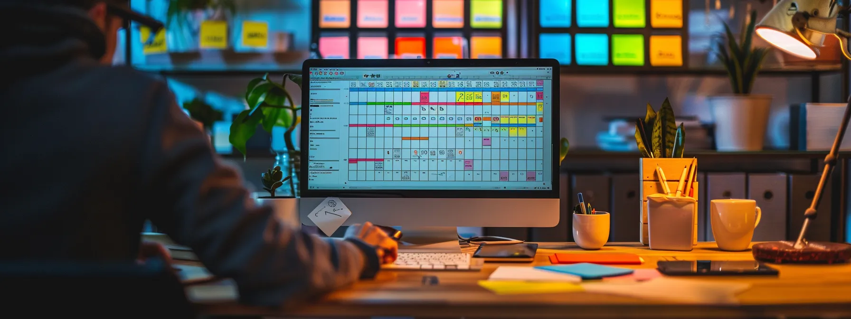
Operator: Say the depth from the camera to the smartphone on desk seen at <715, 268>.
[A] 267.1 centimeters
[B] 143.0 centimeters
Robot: [B] 143.0 centimeters
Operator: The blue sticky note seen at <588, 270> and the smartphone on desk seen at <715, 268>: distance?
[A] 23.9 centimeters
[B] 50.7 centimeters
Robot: [A] 23.9 centimeters
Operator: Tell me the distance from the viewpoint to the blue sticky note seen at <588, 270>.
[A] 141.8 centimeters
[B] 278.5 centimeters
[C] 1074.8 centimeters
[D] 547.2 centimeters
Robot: [A] 141.8 centimeters
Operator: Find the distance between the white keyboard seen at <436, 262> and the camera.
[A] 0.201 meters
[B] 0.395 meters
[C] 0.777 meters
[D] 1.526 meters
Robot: [D] 1.526 meters
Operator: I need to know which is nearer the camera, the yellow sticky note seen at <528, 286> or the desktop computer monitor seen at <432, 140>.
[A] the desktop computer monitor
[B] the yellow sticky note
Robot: [B] the yellow sticky note
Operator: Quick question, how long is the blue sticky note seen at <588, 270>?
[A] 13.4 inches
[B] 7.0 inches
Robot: [B] 7.0 inches
